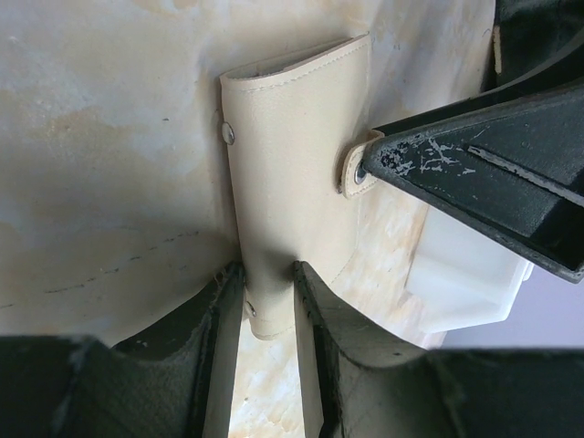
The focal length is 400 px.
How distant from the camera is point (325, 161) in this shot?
0.149m

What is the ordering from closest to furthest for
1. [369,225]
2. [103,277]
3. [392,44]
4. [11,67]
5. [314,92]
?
1. [11,67]
2. [103,277]
3. [314,92]
4. [392,44]
5. [369,225]

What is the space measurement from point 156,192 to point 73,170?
0.99 inches

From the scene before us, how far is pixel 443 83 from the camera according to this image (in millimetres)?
265

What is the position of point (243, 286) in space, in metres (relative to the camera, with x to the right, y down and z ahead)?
(-0.019, 0.026, 0.150)

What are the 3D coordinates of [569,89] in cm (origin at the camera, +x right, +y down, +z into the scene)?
(8.7, -4.1, 12.9)

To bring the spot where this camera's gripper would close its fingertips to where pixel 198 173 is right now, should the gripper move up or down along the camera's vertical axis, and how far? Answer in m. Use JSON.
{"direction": "up", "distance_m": 0.033}

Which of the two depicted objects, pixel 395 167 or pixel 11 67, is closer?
pixel 11 67

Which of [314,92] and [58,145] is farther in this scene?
[314,92]

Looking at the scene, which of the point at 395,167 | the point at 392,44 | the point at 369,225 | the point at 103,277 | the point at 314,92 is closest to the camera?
the point at 103,277

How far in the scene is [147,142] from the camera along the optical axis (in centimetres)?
10.3

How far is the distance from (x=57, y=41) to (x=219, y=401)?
0.087 meters

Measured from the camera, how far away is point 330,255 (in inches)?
7.13

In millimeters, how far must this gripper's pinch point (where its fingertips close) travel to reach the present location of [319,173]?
42

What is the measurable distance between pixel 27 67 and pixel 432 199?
0.433ft

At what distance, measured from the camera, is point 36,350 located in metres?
0.031

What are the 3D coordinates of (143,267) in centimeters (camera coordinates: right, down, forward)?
(-4.5, 1.5, 11.6)

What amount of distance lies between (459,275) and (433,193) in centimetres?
20.1

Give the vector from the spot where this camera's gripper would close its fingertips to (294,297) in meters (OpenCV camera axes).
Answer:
(0.011, 0.010, 0.000)

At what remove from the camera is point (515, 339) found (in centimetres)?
67.6

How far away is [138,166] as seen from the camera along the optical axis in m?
0.103

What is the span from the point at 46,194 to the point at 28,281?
0.022 m

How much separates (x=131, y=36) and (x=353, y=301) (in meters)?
0.219

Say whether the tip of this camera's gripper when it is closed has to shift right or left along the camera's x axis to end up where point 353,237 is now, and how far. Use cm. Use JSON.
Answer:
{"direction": "right", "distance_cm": 4.1}

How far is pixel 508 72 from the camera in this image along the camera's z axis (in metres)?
0.325

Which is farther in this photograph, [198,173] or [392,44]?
[392,44]

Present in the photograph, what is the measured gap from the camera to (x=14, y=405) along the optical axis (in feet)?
0.093
